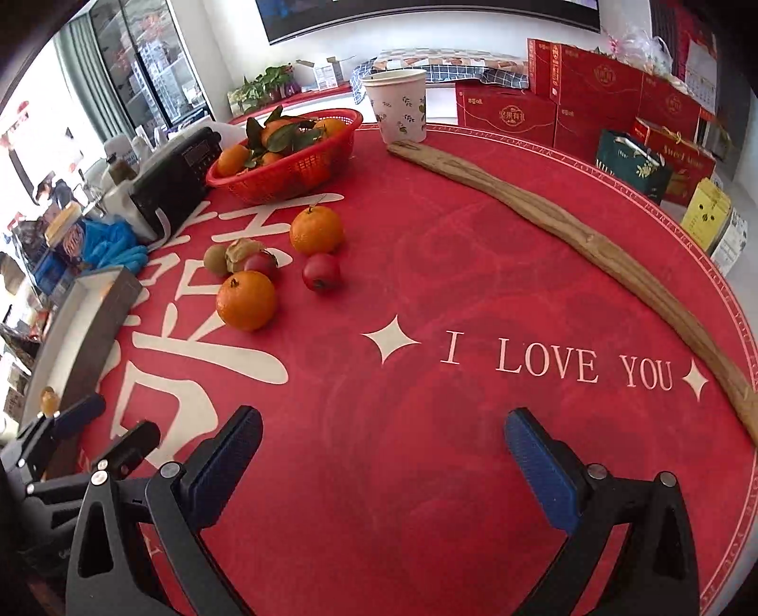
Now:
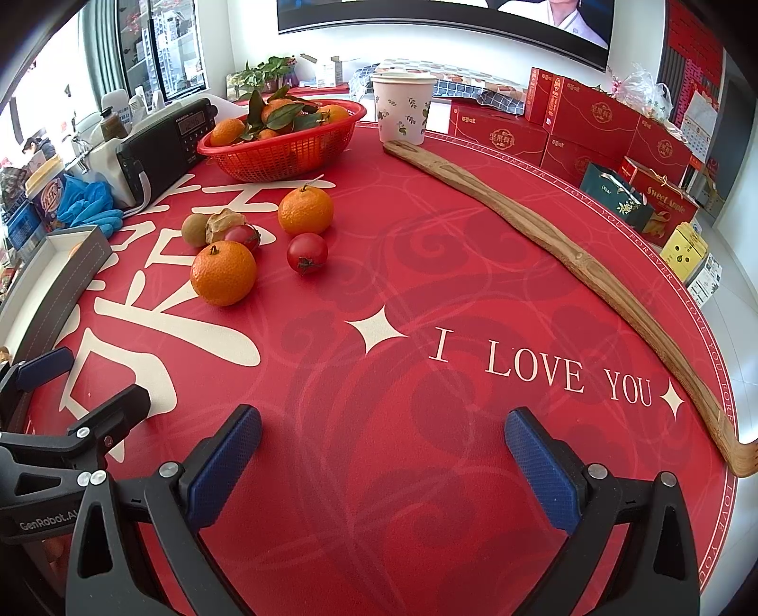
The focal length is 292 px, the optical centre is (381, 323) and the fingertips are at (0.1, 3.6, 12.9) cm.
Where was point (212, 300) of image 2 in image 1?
[238, 328]
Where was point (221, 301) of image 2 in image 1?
[246, 328]
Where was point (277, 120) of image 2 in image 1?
[276, 143]
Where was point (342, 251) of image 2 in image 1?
[354, 265]
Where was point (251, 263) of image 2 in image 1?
[270, 290]
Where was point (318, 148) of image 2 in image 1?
[321, 163]
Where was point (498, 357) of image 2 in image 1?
[508, 354]
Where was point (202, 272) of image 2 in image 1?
[226, 305]
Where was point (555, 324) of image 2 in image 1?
[567, 314]
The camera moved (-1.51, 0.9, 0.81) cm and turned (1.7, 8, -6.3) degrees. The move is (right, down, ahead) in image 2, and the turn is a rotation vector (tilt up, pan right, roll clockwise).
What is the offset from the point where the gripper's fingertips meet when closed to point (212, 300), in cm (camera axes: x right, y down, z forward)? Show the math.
Same point in image 1: (238, 328)
Lens distortion: too large to triangulate
Estimated depth ≈ 13.7 cm
Right of the camera ≈ -9.0 cm
Down from the camera ≈ -1.3 cm
Offset = (right, down, depth) - fingertips = (-9.0, -1.3, 13.7) - (0.1, 3.6, 12.9) = (-9.1, -4.9, 0.8) cm
Between the fingers? no
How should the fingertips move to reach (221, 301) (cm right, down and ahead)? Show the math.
Same point in image 1: (246, 328)
Lens distortion: too large to triangulate
Estimated depth ≈ 13.9 cm
Right of the camera ≈ -8.6 cm
Down from the camera ≈ -1.2 cm
Offset = (right, down, depth) - fingertips = (-8.6, -1.2, 13.9) - (0.1, 3.6, 12.9) = (-8.7, -4.8, 1.0) cm
Between the fingers? no
